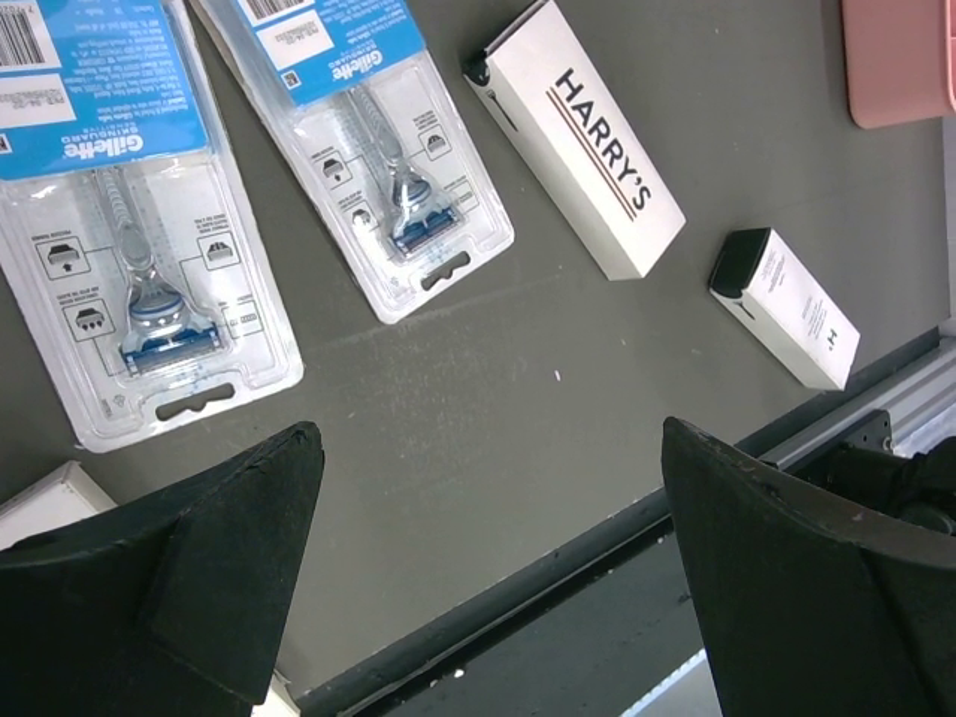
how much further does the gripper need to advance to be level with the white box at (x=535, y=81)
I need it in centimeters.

24.8 cm

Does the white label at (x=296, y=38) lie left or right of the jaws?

Left

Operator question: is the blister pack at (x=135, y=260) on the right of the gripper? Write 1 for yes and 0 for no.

0

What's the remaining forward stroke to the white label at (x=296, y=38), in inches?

8.2 in

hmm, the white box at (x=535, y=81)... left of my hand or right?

Right

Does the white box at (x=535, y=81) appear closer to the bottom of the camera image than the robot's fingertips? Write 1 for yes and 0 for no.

0

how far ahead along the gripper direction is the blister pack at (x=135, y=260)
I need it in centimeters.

11.6 cm

